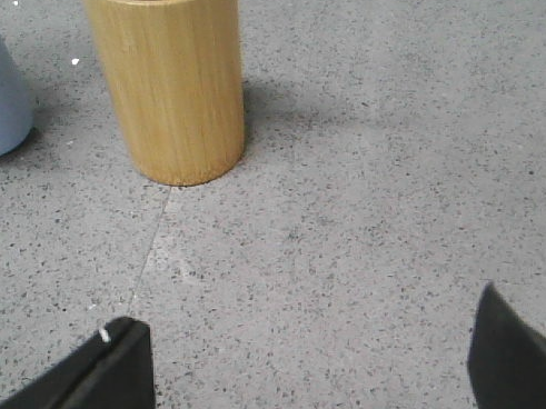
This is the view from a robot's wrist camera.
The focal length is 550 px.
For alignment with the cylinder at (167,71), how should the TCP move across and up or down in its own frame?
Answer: Left by 7.4 cm, up by 3.3 cm
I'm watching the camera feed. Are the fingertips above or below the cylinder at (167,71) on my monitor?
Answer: Below
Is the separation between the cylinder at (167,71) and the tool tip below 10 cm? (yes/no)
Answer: No
